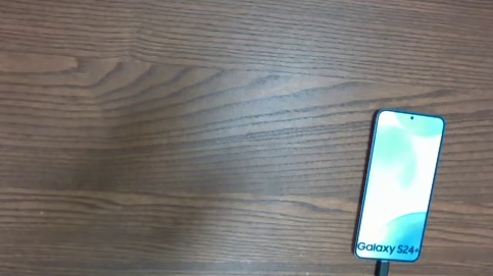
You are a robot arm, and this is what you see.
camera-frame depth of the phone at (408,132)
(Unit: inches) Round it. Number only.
13
